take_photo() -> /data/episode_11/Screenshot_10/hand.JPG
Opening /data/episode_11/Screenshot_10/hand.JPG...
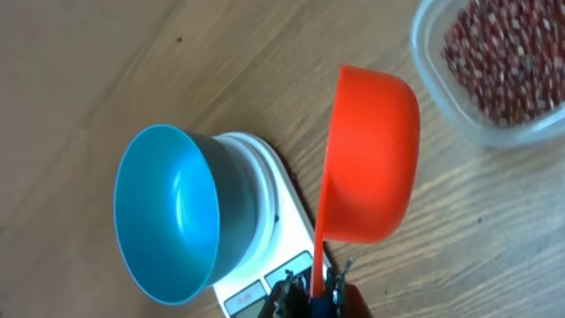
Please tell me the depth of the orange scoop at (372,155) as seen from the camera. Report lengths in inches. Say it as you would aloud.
five inches
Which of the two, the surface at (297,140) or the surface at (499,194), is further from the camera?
the surface at (297,140)
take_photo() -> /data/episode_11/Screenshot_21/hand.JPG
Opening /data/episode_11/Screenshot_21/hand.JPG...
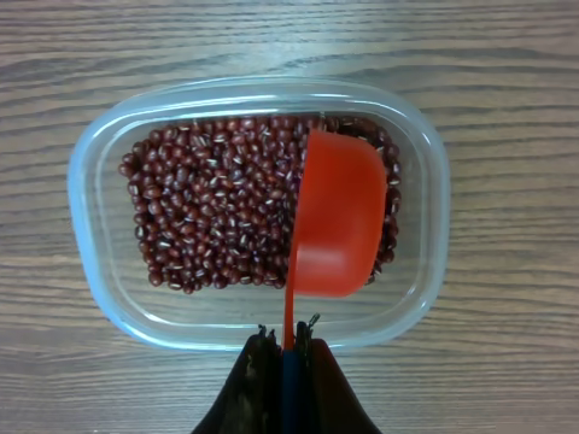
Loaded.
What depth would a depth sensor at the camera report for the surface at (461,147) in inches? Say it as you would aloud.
nine inches
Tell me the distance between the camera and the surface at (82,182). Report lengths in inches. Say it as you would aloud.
six inches
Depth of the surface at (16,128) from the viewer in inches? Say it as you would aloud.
nine inches
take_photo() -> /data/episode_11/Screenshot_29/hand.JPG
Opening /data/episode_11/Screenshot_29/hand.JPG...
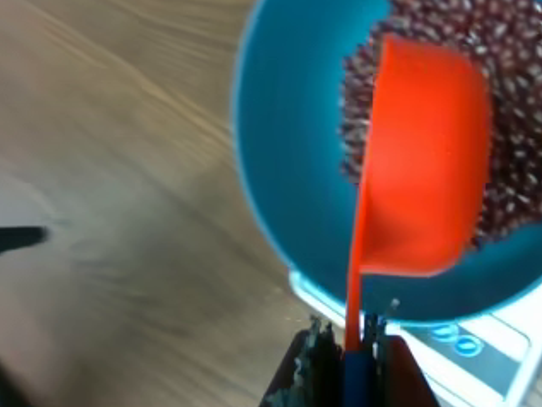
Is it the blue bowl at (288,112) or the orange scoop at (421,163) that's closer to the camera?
the orange scoop
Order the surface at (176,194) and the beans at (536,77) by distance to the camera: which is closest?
the beans at (536,77)
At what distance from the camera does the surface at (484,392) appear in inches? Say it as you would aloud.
eleven inches
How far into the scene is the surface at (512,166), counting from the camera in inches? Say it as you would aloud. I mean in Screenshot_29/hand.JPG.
nine inches
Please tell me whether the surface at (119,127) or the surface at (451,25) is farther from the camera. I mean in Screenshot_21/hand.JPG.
the surface at (451,25)
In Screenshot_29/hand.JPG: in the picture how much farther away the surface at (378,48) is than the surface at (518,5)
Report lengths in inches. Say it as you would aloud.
two inches
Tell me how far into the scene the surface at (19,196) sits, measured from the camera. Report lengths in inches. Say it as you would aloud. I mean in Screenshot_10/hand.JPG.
thirty-five inches
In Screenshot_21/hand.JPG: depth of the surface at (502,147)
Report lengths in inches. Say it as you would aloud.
nine inches
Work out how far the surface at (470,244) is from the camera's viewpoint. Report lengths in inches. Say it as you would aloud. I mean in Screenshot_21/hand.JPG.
nine inches
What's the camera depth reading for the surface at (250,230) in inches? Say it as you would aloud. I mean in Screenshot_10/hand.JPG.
fifteen inches
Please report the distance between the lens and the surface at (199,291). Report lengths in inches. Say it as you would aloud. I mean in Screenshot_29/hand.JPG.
seventeen inches
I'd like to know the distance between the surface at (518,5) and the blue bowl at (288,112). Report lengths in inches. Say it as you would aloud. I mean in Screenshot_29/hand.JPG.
five inches
